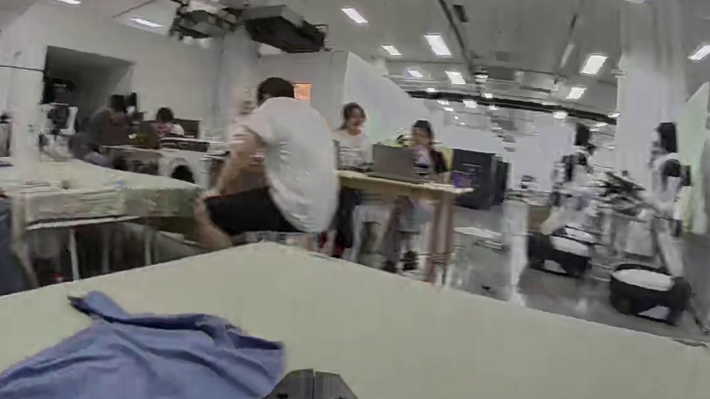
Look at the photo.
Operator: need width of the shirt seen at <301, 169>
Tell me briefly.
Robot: Something like 0.35 m.
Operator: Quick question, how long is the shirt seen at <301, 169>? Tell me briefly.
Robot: close to 0.69 m
